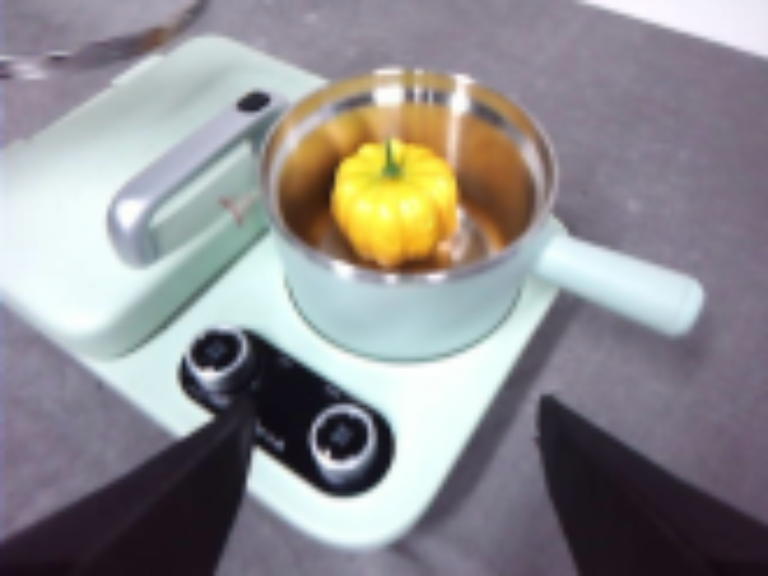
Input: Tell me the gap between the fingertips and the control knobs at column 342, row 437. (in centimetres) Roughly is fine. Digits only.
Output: 15
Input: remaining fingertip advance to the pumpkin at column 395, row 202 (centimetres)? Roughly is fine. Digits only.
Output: 21
